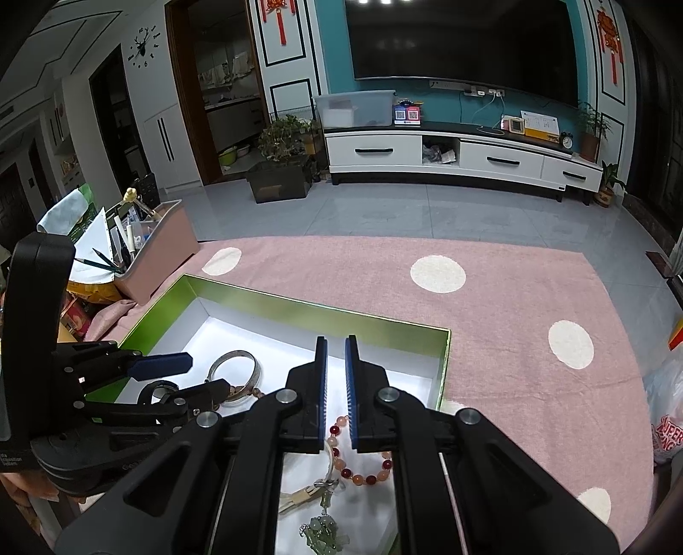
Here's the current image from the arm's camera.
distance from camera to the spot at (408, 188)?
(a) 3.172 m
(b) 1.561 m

b

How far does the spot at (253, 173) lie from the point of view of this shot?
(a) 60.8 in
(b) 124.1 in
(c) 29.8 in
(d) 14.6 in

a

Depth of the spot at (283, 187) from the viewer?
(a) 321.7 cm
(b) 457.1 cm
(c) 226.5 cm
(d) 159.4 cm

d

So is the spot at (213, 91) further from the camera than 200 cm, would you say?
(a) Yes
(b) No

a

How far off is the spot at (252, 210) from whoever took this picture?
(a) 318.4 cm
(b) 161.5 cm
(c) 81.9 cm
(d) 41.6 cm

b

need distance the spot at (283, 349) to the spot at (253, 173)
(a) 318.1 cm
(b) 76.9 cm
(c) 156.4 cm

c

